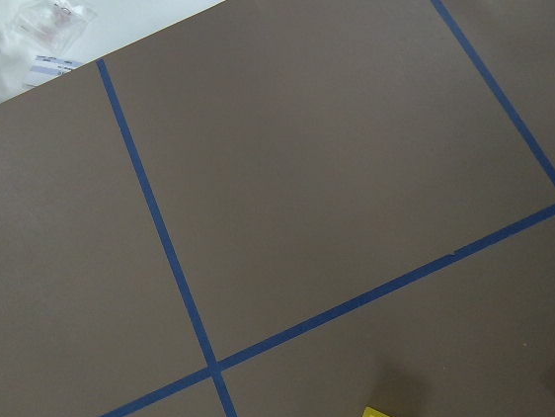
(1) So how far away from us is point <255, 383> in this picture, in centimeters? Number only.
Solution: 46.3
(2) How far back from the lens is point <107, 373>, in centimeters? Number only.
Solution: 48.1
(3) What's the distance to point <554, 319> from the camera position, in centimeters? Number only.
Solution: 44.6
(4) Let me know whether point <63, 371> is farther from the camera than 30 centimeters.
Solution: Yep.
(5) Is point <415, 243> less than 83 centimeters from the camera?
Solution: Yep.
